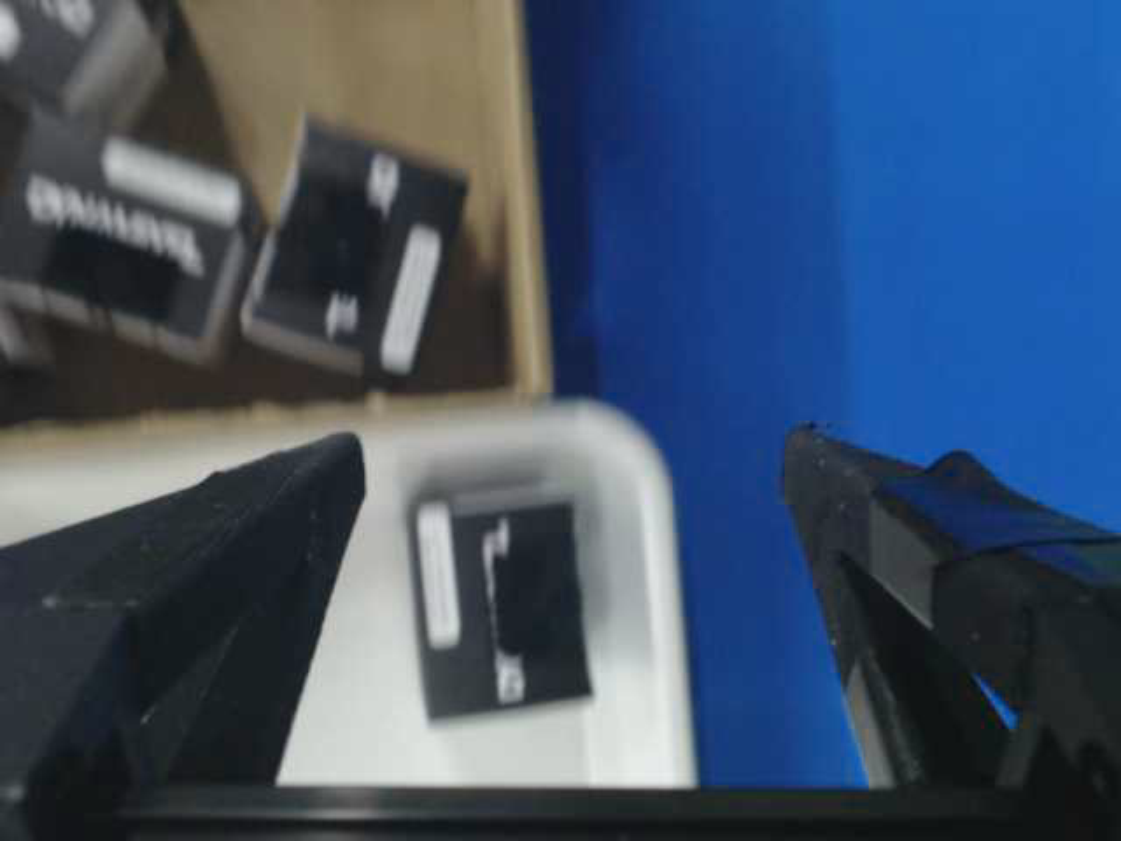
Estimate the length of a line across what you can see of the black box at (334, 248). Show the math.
Actual size ≈ 4.5 cm
Edges: (277, 229), (434, 282)
Size in pixels = √((434 - 277)² + (282 - 229)²) = 166 px
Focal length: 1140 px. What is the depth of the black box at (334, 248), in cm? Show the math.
Depth = focal length · actual size / size in pixels = 1140 · 4.5 / 166 = 30.9 cm
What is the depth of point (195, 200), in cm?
30.6
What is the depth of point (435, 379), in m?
0.364
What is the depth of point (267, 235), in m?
0.326
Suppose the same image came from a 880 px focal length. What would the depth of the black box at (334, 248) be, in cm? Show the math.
Depth = focal length · actual size / size in pixels = 880 · 4.5 / 166 = 23.9 cm
